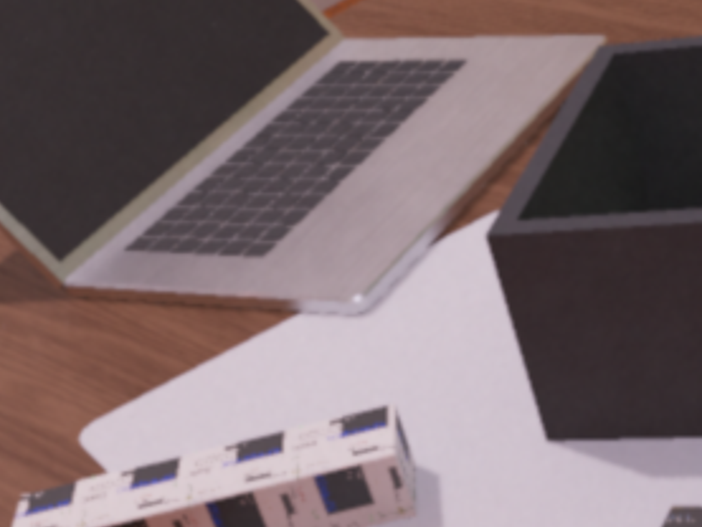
Along the camera's viewing axis, the surface at 665,191 is 107 centimetres out.
Along the camera's viewing axis, the surface at 462,97 is 132 centimetres out.
Along the camera's viewing axis, the laptop at 183,100 is 136 centimetres out.
Along the camera's viewing axis, the surface at 381,186 is 123 centimetres out.
